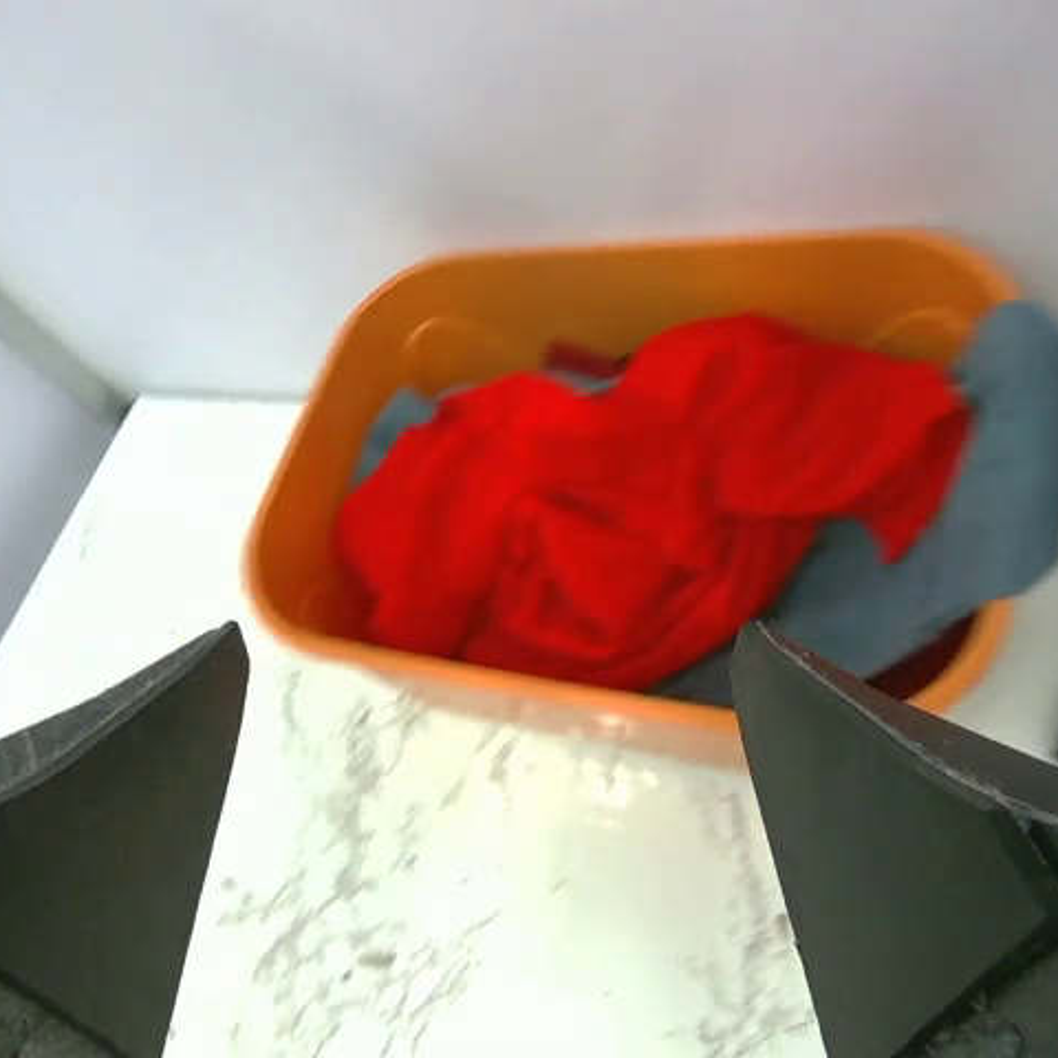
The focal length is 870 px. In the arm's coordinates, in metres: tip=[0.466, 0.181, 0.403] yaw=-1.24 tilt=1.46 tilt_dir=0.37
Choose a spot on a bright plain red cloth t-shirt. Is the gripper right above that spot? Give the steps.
Bright plain red cloth t-shirt: at (549, 530)
Going straight down, the gripper lands at: (745, 948)
Error right in the picture ≈ -0.042 m
Error up in the picture ≈ 0.156 m
Picture right, in the arm's axes = (cos(yaw), sin(yaw)) = (cos(-1.24), sin(-1.24)) = (0.325, -0.946)
Picture up, in the arm's axes = (-sin(yaw), cos(yaw)) = (0.946, 0.325)
Move = error right × picture right + error up × picture up = -0.042 × (0.325, -0.946) + 0.156 × (0.946, 0.325) = (0.134, 0.090) m
Goal = tip + move = (0.466, 0.181) + (0.134, 0.090) = (0.600, 0.271) m
Distance to move = √(0.134² + 0.090²) = 0.161 m
Lined up (within 0.02 m)? 0.161 ≥ 0.02, so no
